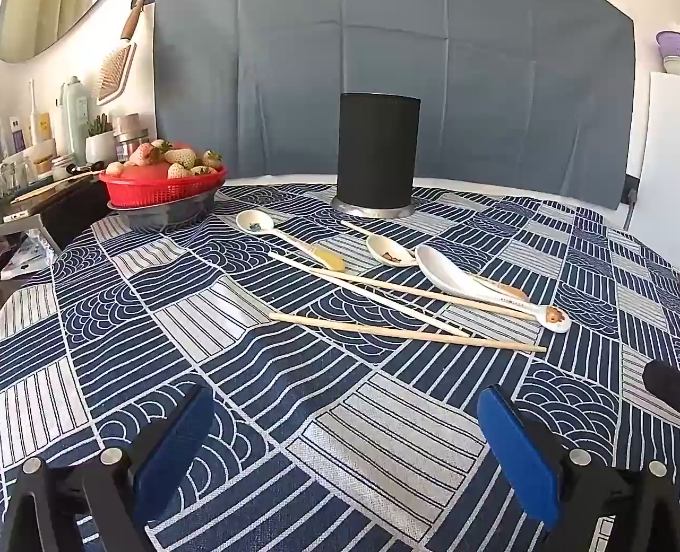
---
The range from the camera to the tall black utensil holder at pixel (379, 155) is 38.4 centimeters.
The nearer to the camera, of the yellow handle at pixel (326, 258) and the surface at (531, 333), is the surface at (531, 333).
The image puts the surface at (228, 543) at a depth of 8.7 centimeters.
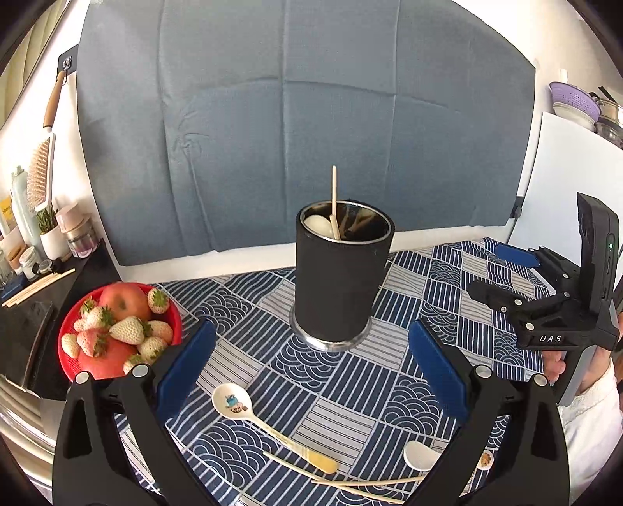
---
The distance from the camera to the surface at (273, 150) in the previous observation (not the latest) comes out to 59.6 centimeters.
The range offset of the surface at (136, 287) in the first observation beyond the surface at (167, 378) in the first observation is 8.0 centimeters.
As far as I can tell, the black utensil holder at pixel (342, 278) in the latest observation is 23.5 centimeters from the camera.
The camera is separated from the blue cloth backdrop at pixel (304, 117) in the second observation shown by 34.6 centimeters.
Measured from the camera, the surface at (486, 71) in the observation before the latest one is 52.5 centimeters away.
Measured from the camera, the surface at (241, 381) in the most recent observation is 24.9 centimeters away.
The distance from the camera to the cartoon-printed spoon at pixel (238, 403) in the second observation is 22.3 centimeters.
